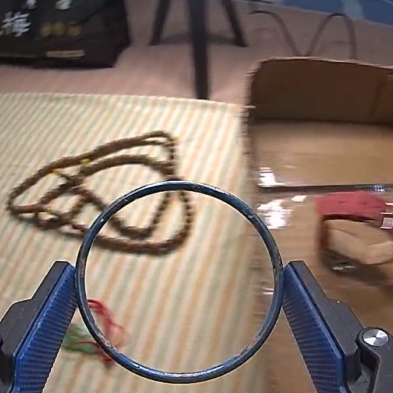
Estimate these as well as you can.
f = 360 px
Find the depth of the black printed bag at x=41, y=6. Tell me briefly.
Roughly 341 mm from the viewpoint.
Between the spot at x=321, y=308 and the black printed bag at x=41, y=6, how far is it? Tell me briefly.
Around 410 mm.
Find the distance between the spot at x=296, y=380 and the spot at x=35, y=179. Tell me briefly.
approx 247 mm
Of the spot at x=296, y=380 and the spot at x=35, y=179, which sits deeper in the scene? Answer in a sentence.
The spot at x=35, y=179 is more distant.
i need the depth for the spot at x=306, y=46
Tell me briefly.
402 mm.
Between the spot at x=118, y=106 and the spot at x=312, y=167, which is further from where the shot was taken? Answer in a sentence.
That would be the spot at x=118, y=106.
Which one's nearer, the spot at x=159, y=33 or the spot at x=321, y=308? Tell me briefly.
Closer: the spot at x=321, y=308
